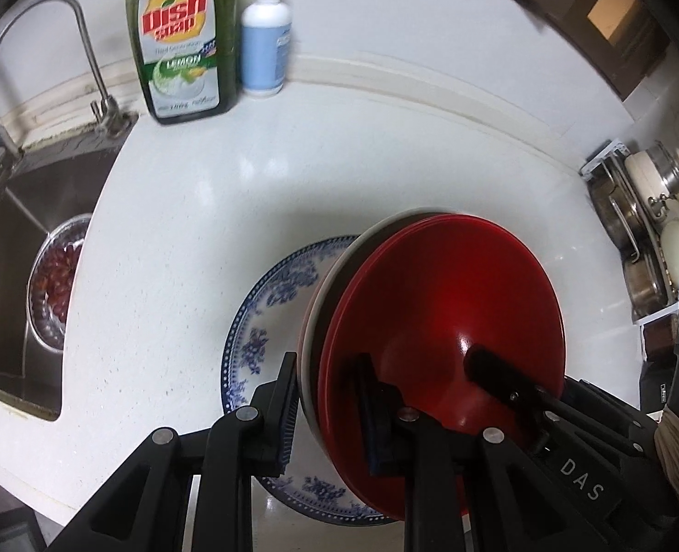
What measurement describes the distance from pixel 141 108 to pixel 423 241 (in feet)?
1.32

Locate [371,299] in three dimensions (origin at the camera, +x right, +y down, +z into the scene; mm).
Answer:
(14, 11, 127)

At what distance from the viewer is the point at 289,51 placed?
0.961ft

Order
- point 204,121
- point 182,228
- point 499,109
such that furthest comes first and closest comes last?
point 499,109 > point 204,121 > point 182,228

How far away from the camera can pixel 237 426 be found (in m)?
0.07

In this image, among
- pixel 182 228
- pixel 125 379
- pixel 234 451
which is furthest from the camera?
pixel 182 228

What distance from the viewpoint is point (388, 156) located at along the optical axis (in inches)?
11.98

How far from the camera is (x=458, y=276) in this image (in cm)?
13.4

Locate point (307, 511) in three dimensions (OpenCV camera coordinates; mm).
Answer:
(-19, 148, 132)

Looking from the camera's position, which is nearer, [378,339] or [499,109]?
[378,339]

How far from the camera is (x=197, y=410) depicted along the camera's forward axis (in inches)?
6.63

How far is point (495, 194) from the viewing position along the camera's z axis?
331 mm

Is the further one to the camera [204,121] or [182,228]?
[204,121]

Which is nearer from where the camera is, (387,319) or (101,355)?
(387,319)

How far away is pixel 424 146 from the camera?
330mm

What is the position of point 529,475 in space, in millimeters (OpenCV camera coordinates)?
(49, 49, 46)

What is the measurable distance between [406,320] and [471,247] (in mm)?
50

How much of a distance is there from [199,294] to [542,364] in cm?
23.2

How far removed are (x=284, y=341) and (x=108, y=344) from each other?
0.15m

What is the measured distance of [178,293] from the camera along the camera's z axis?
0.647 ft

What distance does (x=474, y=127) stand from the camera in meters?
0.39

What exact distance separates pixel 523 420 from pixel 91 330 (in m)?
0.30

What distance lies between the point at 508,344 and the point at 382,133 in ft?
0.95
